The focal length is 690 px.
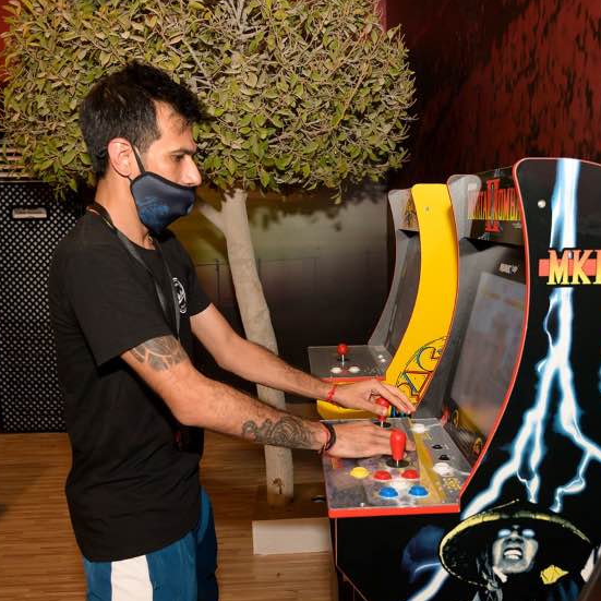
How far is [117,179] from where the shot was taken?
4.93 feet

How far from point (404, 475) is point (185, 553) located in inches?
19.8

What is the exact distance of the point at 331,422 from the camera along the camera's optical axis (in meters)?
1.63

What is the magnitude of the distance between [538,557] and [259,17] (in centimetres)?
216

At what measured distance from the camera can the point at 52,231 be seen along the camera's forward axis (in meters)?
4.87

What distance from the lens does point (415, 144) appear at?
12.2 feet

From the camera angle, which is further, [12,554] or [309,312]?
[309,312]

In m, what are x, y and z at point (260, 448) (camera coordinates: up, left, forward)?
(-1.00, 0.27, 4.65)

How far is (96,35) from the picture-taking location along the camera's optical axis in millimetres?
2481

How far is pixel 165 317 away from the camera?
4.97 ft

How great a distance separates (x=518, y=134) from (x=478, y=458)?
1.27 meters

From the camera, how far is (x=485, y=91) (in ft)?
8.35

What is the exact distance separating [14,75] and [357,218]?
2800 millimetres

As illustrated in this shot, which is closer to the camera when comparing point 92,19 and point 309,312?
point 92,19

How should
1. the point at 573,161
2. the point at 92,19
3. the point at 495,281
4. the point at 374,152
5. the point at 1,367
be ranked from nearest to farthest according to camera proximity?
1. the point at 573,161
2. the point at 495,281
3. the point at 92,19
4. the point at 374,152
5. the point at 1,367

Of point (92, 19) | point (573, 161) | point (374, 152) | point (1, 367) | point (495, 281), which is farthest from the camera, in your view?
point (1, 367)

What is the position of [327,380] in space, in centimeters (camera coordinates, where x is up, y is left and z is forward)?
(-26, -9, 225)

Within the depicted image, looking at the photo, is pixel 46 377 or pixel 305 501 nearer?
pixel 305 501

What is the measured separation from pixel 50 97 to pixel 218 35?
0.69 meters

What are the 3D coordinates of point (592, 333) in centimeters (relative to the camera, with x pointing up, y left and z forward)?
(-6, -55, 130)

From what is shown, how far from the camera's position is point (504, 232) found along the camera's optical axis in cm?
145

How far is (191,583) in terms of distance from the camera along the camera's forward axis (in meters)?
1.50

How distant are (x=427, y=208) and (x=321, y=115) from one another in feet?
2.22
